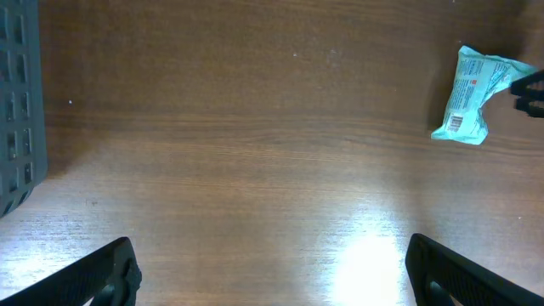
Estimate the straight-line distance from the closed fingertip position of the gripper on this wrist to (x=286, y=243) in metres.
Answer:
0.318

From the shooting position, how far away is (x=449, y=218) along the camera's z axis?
426 mm

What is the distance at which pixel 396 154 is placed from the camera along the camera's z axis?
0.395 m

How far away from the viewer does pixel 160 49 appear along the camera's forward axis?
1.088 feet

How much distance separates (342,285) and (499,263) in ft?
0.894

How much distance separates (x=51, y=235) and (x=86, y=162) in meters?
0.108

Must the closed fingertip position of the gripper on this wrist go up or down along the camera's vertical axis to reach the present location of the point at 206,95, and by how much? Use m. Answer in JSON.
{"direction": "up", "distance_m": 0.107}

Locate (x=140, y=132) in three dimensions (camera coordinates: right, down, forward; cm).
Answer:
(-16.6, -2.7, 34.5)

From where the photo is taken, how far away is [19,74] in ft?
0.931

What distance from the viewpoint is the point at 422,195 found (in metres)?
0.413

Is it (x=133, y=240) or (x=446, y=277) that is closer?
(x=446, y=277)

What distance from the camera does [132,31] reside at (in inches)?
12.77

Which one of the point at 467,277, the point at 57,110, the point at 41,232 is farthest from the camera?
the point at 41,232

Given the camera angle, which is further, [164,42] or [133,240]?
[133,240]

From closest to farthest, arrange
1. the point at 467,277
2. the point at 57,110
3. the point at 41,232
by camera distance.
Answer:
1. the point at 467,277
2. the point at 57,110
3. the point at 41,232

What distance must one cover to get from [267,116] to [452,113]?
0.816 feet

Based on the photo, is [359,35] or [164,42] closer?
[164,42]

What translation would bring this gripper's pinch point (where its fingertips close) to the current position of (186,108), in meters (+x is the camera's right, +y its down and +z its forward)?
(-0.107, -0.091, 0.252)

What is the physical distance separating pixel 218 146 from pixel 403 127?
0.847ft

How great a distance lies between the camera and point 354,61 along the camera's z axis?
36.4 centimetres

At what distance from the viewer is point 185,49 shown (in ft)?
1.100

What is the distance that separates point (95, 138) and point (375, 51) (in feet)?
1.232

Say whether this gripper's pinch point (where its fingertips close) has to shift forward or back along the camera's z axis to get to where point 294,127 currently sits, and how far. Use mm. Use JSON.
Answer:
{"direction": "forward", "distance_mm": 274}

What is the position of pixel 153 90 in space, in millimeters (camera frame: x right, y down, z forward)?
(-147, -78, 339)

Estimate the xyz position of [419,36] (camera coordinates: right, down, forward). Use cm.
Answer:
(19.8, -15.9, 36.9)

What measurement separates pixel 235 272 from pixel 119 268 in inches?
13.27

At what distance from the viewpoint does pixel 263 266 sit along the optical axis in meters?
0.399
